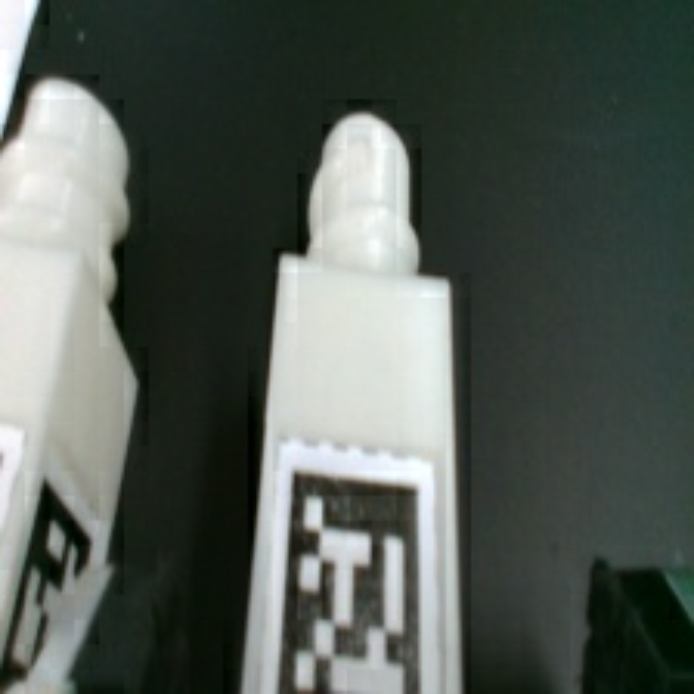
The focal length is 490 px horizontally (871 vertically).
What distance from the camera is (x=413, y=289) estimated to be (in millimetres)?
84

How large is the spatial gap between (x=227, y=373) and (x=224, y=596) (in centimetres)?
2.8

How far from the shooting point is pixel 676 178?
5.40 inches

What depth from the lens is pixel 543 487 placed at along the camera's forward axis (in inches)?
4.29

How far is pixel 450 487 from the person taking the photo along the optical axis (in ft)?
0.245

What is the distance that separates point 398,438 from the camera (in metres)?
0.076

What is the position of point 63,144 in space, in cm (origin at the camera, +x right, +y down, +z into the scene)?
(-5.6, -2.2, 9.6)

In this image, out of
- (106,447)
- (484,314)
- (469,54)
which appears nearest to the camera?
(106,447)

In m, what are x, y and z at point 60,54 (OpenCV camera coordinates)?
(-0.080, -0.044, 0.134)

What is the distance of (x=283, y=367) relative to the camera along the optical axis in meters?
0.078

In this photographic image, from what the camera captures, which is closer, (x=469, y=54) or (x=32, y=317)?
(x=32, y=317)

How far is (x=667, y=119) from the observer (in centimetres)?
14.3

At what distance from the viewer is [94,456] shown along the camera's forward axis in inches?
3.56

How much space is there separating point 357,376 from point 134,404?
0.187 feet

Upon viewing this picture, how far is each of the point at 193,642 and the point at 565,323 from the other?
0.094m

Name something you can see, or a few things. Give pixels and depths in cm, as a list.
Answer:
- leg (357, 466): 7.4 cm
- look-alike (63, 342): 7.8 cm

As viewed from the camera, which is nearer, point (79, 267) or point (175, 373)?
point (79, 267)

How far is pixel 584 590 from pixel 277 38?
0.112 meters
